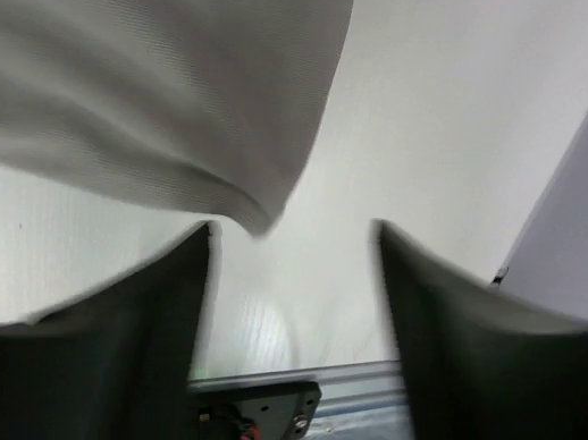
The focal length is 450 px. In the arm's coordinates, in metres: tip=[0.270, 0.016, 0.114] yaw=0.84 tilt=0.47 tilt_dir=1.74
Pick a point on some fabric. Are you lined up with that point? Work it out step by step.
Fabric: at (141, 43)
Where the gripper would land: (234, 118)
Gap right in the picture ≈ -0.040 m
Gap up in the picture ≈ 0.043 m
Picture right, in the arm's axes = (cos(yaw), sin(yaw)) = (cos(0.84), sin(0.84)) = (0.667, 0.745)
Picture up, in the arm's axes = (-sin(yaw), cos(yaw)) = (-0.745, 0.667)
Move = gap right × picture right + gap up × picture up = -0.040 × (0.667, 0.745) + 0.043 × (-0.745, 0.667) = (-0.059, -0.001) m
Target = tip + move = (0.270, 0.016) + (-0.059, -0.001) = (0.211, 0.015) m
Distance to move = √((-0.059)² + (-0.001)²) = 0.059 m
Lined up (within 0.02 m)? 0.059 ≥ 0.02, so no
